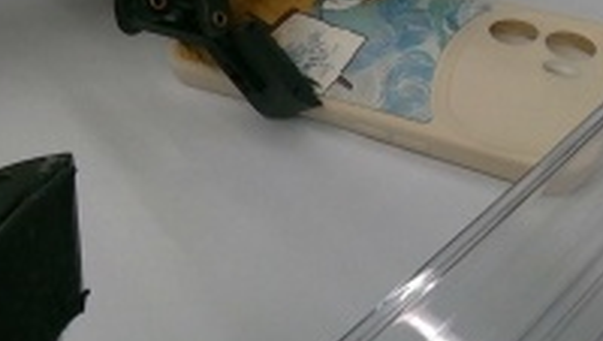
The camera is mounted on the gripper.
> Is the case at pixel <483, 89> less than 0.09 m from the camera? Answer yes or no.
no
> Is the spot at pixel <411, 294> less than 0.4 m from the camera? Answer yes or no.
yes
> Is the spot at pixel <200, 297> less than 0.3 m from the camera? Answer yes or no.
yes
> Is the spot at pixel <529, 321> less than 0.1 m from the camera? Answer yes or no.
no
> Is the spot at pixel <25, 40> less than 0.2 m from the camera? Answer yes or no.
no
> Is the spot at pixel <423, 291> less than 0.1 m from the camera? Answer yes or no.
no
